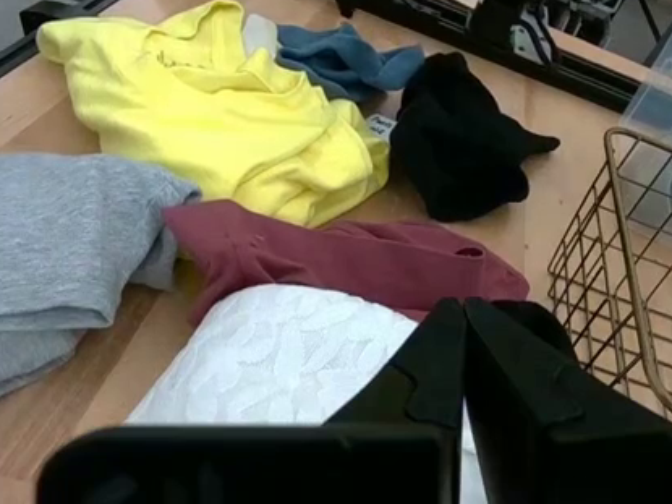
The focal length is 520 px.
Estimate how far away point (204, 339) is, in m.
0.228
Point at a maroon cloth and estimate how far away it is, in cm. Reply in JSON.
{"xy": [402, 264], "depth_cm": 30.8}
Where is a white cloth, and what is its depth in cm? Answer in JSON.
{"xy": [292, 345], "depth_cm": 22.6}
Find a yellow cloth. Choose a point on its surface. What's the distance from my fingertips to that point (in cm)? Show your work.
Where the fingertips would meet: at (460, 317), depth ≈ 10.9 cm
Yellow cloth: at (195, 109), depth ≈ 34.2 cm
Forward = object depth - fingertip depth = 34.2 - 10.9 = 23.3 cm
Right of the fingertips ≈ -15.1 cm
Down from the fingertips ≈ -9.6 cm
Distance = √(forward² + right² + down²) = √(23.3² + (-15.1)² + (-9.6)²) = 29.4 cm
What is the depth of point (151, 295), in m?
0.303
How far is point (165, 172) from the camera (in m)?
0.290
